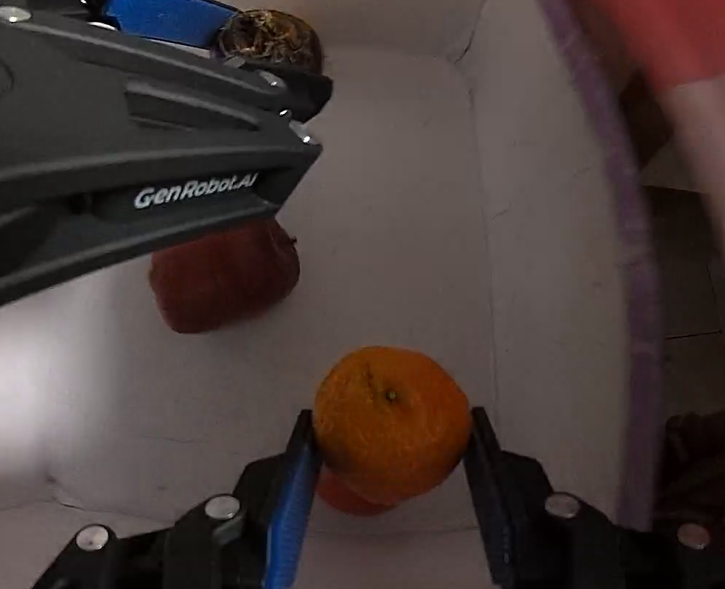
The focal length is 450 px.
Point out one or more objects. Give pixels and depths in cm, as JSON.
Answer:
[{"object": "orange", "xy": [390, 420], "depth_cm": 9.6}]

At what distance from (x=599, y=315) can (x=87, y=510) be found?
0.267m

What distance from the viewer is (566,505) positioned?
2.76 inches

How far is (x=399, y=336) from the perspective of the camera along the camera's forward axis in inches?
8.70

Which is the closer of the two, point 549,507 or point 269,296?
point 549,507

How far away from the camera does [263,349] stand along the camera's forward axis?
217mm

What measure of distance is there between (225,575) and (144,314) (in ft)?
0.607

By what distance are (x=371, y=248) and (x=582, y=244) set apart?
0.352 feet

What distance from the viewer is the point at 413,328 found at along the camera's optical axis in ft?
0.729

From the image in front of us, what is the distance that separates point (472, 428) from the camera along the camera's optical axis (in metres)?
0.104

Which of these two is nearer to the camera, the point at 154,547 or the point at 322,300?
the point at 154,547

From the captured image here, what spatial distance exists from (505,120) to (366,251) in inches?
4.18

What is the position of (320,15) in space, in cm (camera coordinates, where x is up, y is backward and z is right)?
(18.2, -25.1, -3.0)

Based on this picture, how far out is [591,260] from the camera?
0.504 ft

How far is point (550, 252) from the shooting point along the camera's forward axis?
0.605 ft

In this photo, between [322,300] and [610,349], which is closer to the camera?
[610,349]

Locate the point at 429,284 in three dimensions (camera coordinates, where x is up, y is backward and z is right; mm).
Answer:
(5, -227, 34)

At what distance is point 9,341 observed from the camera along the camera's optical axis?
20.9cm
